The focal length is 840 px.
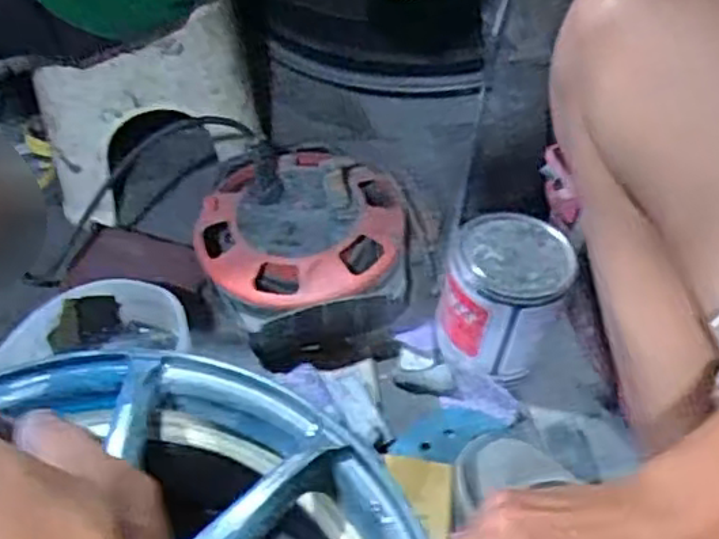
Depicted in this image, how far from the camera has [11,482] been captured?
0.489 feet

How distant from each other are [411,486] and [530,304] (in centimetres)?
18.0

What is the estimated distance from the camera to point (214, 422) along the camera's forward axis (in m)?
0.564

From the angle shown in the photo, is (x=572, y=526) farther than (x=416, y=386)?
No

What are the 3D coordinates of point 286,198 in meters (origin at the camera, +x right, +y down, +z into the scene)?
(-0.072, -0.069, 0.810)

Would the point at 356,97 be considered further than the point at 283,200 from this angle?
Yes

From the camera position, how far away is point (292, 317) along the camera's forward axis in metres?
0.741

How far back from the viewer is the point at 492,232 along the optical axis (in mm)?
728

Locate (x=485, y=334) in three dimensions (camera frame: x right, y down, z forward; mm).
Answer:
(107, 55, 722)

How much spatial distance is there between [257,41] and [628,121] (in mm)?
664

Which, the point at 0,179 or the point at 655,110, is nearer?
the point at 655,110

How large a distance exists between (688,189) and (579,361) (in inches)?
13.17

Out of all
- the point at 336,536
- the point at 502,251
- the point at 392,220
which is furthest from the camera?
the point at 392,220

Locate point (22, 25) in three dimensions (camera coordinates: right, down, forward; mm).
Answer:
(-291, -212, 704)

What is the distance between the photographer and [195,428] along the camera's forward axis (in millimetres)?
567

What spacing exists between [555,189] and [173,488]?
0.411 m

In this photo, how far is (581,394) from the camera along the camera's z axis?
776 mm

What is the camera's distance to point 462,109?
101.9 cm

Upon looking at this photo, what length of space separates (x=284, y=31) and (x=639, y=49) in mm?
632

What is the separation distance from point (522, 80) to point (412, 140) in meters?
0.254

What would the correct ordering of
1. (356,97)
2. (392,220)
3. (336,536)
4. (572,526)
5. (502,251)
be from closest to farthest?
(572,526)
(336,536)
(502,251)
(392,220)
(356,97)

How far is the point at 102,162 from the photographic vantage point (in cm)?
84.2

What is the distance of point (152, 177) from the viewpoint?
90.8 cm
